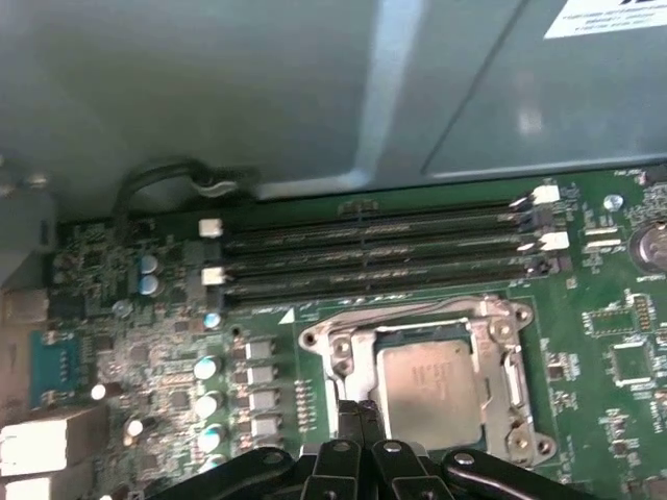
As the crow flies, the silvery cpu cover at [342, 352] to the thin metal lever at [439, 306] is 0.046 meters.
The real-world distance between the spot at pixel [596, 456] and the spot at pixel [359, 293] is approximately 0.122 meters.
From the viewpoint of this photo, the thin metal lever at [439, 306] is 0.179 meters away.
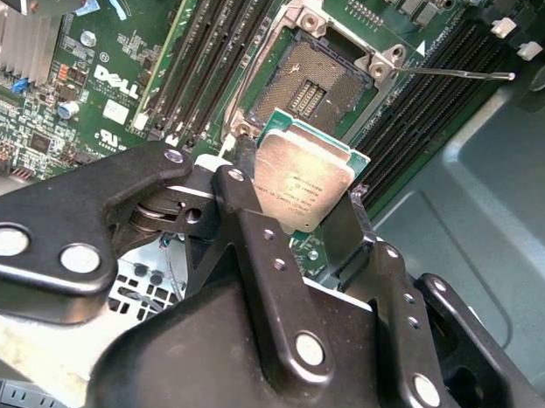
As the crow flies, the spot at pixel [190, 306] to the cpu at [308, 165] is 0.086 meters.
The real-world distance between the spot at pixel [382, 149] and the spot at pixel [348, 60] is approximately 0.060 meters.
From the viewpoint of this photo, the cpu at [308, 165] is 0.138 meters away.
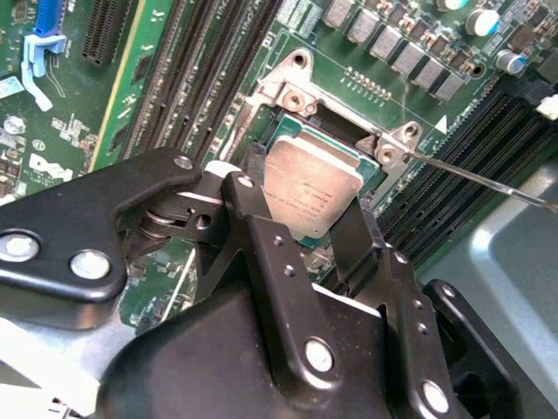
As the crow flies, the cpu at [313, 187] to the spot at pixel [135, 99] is 0.078 meters.
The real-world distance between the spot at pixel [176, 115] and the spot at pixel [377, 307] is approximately 0.106 meters.
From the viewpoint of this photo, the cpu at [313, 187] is 0.144 meters away.
